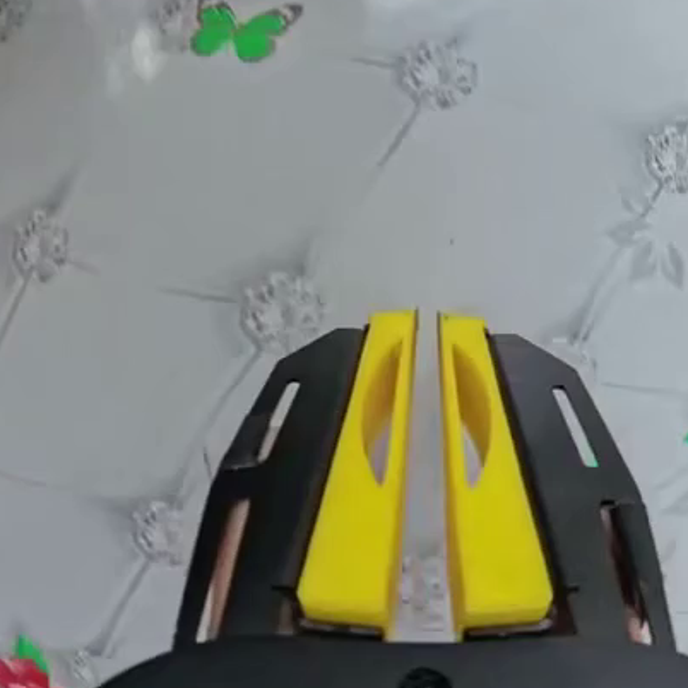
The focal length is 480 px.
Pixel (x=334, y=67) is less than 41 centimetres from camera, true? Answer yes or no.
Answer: Yes.
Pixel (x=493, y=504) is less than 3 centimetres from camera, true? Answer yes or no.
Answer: No.
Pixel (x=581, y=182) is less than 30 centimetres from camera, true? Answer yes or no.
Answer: Yes.
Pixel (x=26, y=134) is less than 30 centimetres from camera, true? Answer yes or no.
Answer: Yes.
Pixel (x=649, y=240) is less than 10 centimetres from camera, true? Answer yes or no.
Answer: No.
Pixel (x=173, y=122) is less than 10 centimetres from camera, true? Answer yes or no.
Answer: No.
